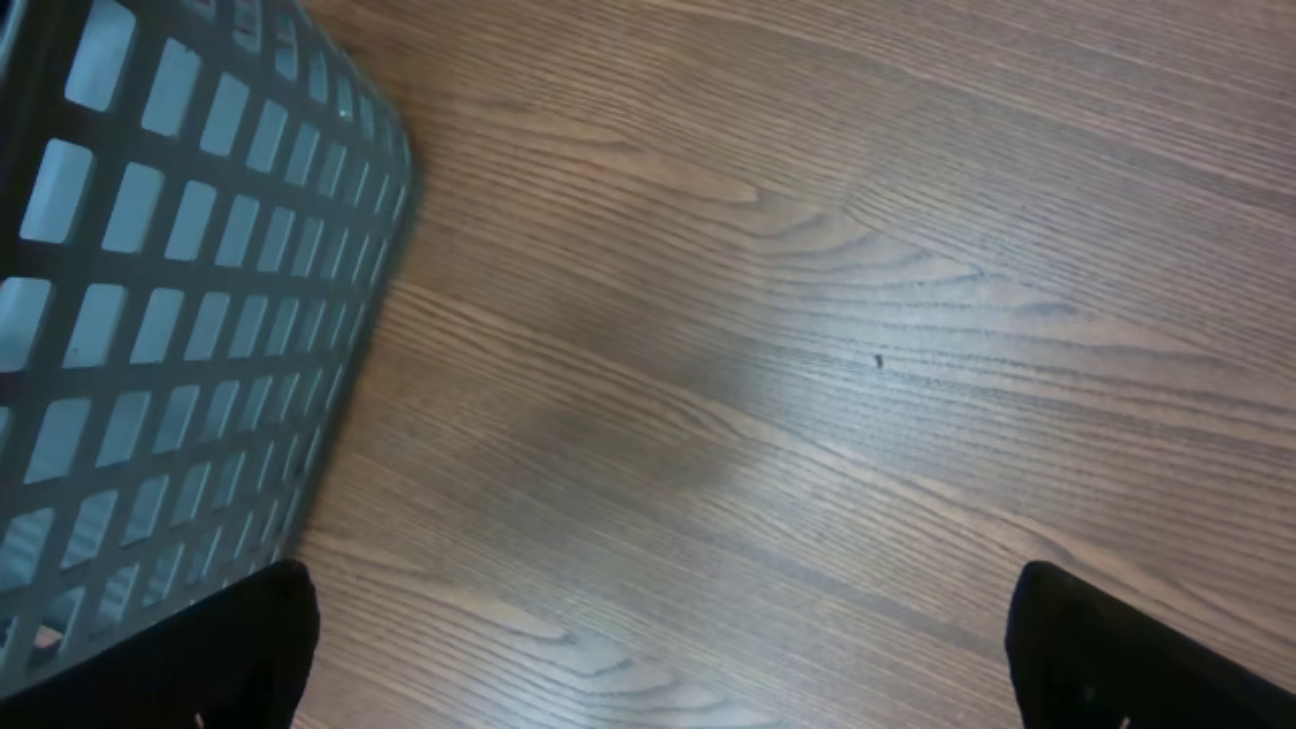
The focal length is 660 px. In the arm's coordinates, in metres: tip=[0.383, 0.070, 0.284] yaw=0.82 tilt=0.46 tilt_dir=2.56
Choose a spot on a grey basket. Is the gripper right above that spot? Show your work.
Grey basket: pixel (209, 175)
Going straight down, the gripper lands at: (691, 421)
Offset right in the image ≈ -0.157 m
Offset up in the image ≈ 0.095 m
Image right, in the arm's axes = (cos(yaw), sin(yaw)) = (cos(0.82), sin(0.82)) = (0.682, 0.731)
Image up, in the arm's axes = (-sin(yaw), cos(yaw)) = (-0.731, 0.682)
Move = offset right × image right + offset up × image up = -0.157 × (0.682, 0.731) + 0.095 × (-0.731, 0.682) = (-0.177, -0.050) m
Goal = tip + move = (0.383, 0.070) + (-0.177, -0.050) = (0.206, 0.020) m
Distance to move = √((-0.177)² + (-0.050)²) = 0.184 m
Lined up (within 0.02 m)? 0.184 ≥ 0.02, so no
